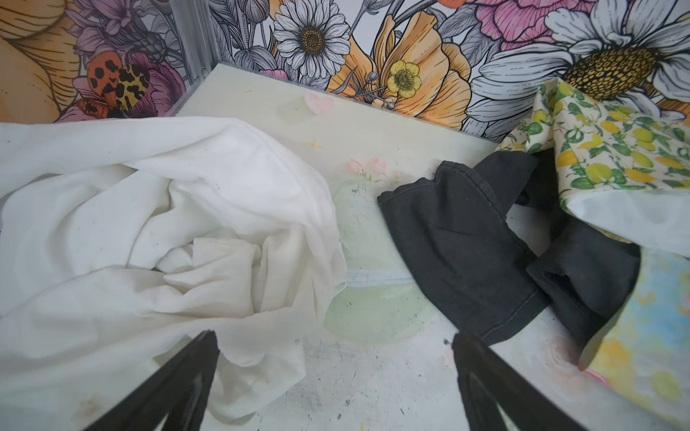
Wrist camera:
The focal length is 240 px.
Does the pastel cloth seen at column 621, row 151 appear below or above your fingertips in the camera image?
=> The pastel cloth seen at column 621, row 151 appears above the fingertips in the camera image.
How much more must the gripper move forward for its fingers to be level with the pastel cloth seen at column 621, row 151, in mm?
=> Approximately 215 mm.
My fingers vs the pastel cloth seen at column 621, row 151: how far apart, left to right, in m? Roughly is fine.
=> About 0.34 m right, I think.
